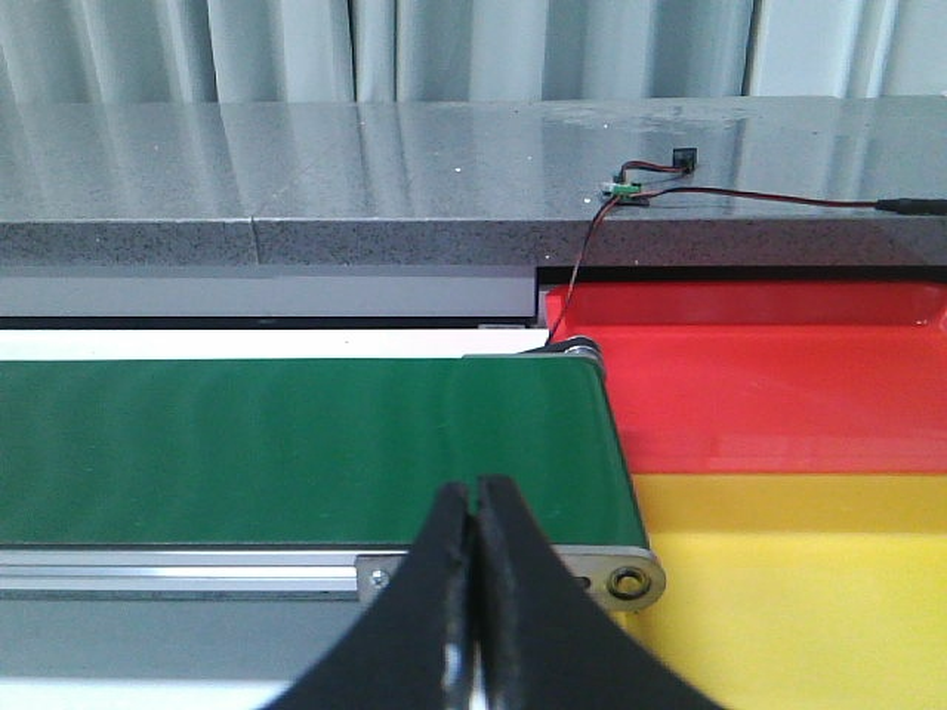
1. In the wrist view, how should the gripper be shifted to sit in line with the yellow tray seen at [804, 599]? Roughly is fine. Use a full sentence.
Getting the TCP in line with the yellow tray seen at [804, 599] takes 147mm to the right and 156mm down.
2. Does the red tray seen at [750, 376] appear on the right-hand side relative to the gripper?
Yes.
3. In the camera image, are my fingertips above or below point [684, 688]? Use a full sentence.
The fingertips appear above point [684, 688] in the camera image.
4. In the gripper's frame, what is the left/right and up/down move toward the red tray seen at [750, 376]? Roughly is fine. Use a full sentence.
To line the gripper up with the red tray seen at [750, 376] in its own frame, it should move 193mm to the right and 136mm down.
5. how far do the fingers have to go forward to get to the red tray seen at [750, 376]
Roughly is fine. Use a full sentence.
Ignoring sideways offset, the red tray seen at [750, 376] is ahead of the fingertips along the tool axis by 378mm.
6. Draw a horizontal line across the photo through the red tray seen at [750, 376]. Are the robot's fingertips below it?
Yes.
